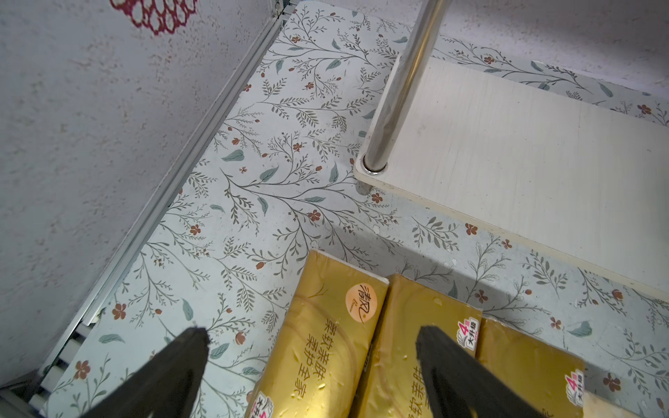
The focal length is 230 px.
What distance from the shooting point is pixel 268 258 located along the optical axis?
0.30 m

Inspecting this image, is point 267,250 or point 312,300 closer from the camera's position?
point 312,300

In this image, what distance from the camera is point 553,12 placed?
365 millimetres

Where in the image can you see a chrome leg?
(398, 86)

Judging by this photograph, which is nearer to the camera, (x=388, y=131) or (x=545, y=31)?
(x=388, y=131)

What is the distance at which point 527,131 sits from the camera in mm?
278

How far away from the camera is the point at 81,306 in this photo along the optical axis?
31.5cm

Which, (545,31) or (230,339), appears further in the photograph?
(545,31)

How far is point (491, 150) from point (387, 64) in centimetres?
23.0

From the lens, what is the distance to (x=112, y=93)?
27.7 centimetres

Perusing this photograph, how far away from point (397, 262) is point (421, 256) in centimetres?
3.2

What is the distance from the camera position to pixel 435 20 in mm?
134

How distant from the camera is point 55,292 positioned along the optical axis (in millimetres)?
286

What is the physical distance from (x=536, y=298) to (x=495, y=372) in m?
0.14

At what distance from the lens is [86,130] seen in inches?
10.42

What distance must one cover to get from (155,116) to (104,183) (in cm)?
10.9

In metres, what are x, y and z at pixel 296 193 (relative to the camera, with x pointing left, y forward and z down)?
(0.031, 0.330, -0.018)

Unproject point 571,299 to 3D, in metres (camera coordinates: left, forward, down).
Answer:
(-0.301, 0.278, 0.103)
